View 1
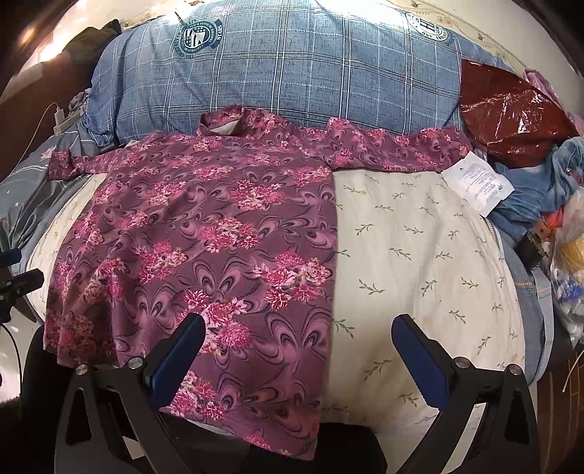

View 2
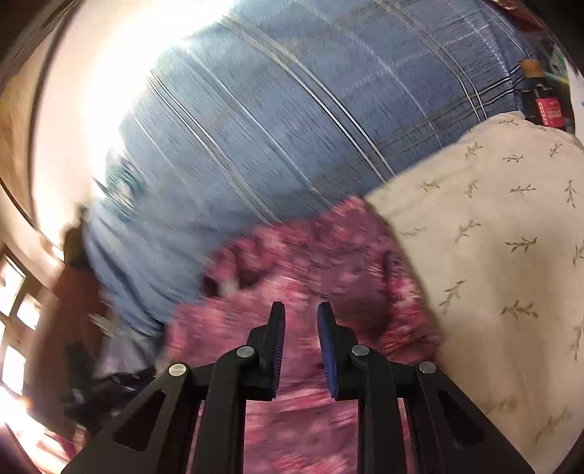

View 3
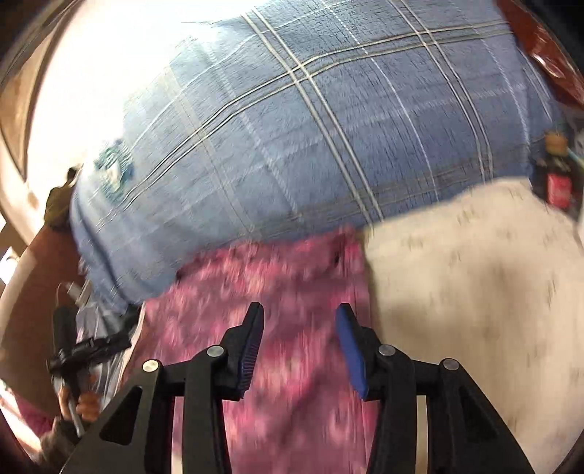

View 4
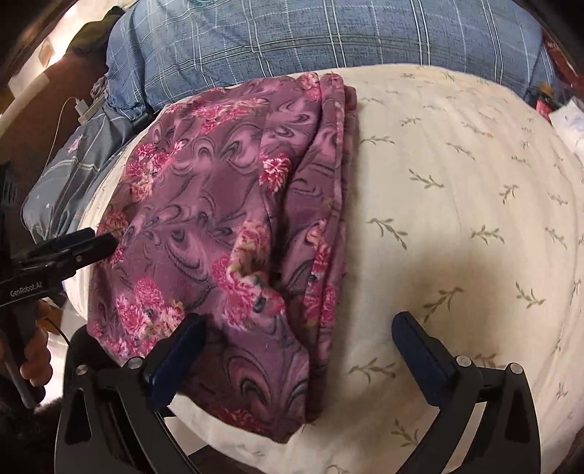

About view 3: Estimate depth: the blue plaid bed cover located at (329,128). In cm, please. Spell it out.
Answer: Twenty centimetres
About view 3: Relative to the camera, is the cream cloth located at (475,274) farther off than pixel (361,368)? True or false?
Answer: True
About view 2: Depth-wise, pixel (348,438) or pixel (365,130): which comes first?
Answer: Pixel (348,438)
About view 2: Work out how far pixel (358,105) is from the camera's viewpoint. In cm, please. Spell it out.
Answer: Nineteen centimetres
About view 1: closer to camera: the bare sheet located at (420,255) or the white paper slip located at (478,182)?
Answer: The bare sheet
